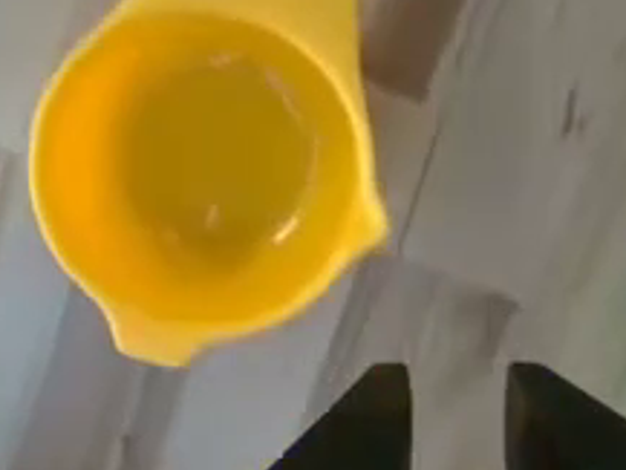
Input: Which has the larger depth value, the spot at pixel (15,448) or the spot at pixel (367,211)?
Output: the spot at pixel (15,448)
Input: What distance separates the spot at pixel (203,157) from the camera?
Output: approximately 23.4 centimeters
Input: Which one is more distant from the lens: the spot at pixel (295,275) or the spot at pixel (621,235)?
Output: the spot at pixel (621,235)
Input: Determine the distance from the spot at pixel (237,154) to the spot at pixel (203,157).
Output: approximately 0.9 centimeters
Input: Compute the depth of the spot at pixel (237,154) in camera coordinates.
Output: approximately 23.4 centimeters
